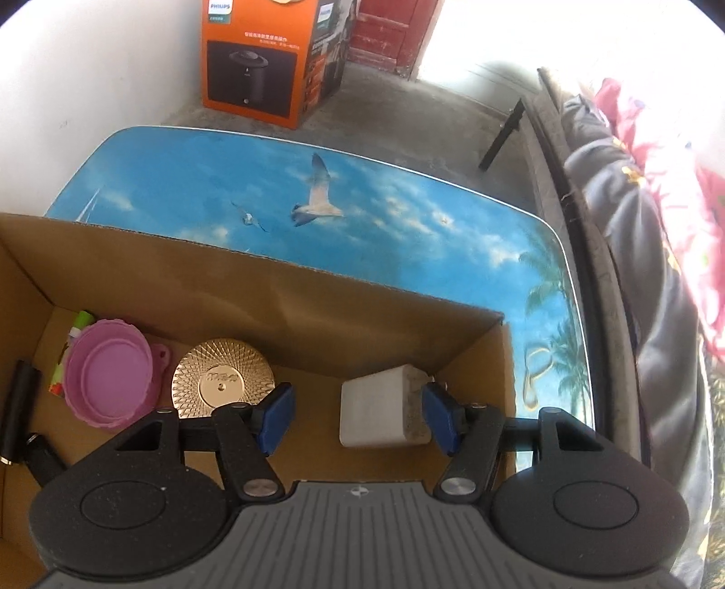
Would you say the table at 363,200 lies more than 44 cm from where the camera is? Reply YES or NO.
NO
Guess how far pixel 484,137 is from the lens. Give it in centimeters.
133.2
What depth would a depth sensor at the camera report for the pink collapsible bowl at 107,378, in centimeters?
17.3
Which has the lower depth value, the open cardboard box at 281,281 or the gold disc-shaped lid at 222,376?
open cardboard box
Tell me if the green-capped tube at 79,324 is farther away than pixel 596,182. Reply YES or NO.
NO
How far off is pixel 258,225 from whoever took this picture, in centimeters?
27.3
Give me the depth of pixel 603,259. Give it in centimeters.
46.5
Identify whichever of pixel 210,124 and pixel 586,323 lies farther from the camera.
pixel 210,124
